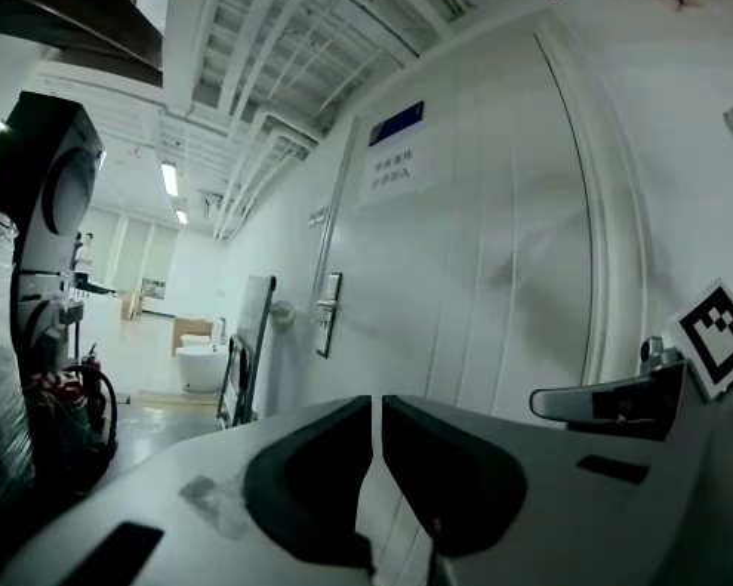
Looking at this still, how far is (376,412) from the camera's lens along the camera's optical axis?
0.599 meters

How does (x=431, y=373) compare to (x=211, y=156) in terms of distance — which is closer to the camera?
(x=431, y=373)

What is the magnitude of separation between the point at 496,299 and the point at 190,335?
153.60 inches

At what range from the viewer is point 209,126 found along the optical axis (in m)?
1.441

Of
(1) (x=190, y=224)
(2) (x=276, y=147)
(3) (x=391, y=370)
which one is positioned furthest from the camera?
(1) (x=190, y=224)

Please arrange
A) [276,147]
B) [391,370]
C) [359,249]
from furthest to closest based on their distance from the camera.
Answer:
[276,147], [359,249], [391,370]

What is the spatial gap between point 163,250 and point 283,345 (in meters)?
5.895

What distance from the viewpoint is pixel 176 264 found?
15.452 ft

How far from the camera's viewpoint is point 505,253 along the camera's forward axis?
16.80 inches

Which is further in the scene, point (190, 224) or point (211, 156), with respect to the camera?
point (190, 224)

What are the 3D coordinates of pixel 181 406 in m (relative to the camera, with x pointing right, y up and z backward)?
(-1.509, -0.929, -1.418)

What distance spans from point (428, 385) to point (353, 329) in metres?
0.324

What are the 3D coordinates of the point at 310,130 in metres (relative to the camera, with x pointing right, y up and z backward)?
(-0.422, 1.201, -1.416)

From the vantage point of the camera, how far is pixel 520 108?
1.363 ft

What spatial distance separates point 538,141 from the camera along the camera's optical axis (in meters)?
0.384

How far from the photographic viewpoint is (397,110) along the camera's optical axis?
801mm

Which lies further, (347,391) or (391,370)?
(347,391)

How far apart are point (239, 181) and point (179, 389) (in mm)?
2553

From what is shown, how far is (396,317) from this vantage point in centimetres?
61.7

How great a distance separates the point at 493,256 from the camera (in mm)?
445

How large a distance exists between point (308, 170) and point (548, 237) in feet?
5.385

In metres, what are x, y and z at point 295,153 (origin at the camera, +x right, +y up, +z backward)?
(-0.615, 1.201, -1.689)

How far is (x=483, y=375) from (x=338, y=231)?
76.2 cm
